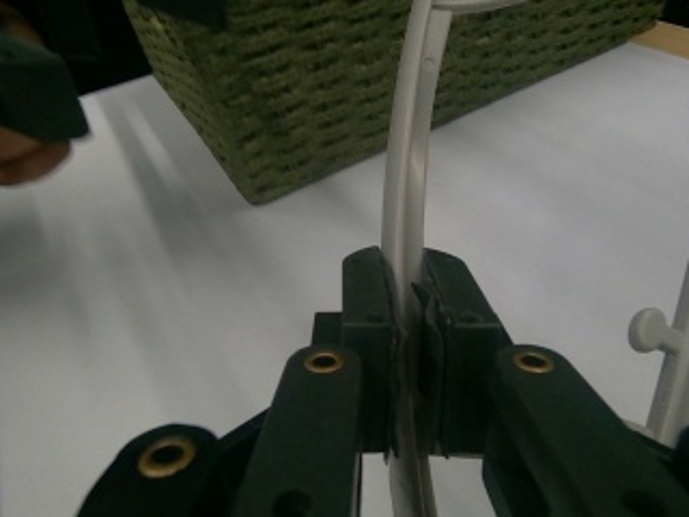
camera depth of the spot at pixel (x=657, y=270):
22.0 centimeters
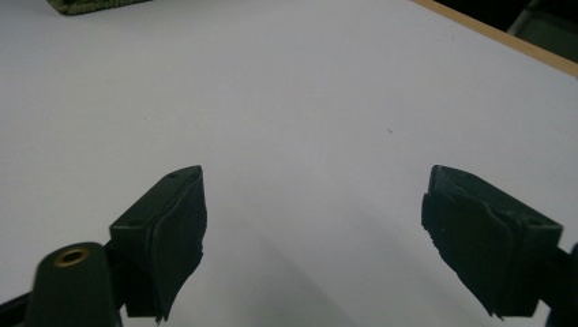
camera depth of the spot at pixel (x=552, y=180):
19.9 centimeters
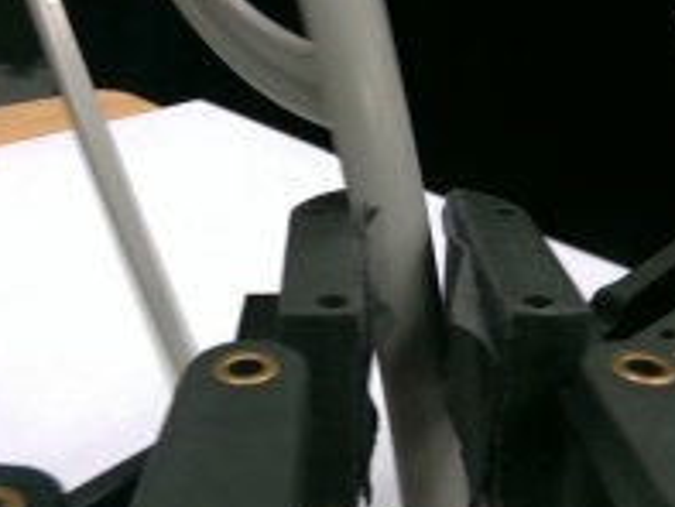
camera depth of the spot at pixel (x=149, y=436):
27.1 centimeters
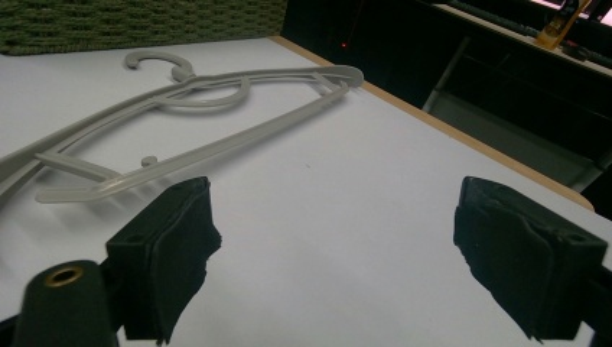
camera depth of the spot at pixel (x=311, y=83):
42.4 centimeters
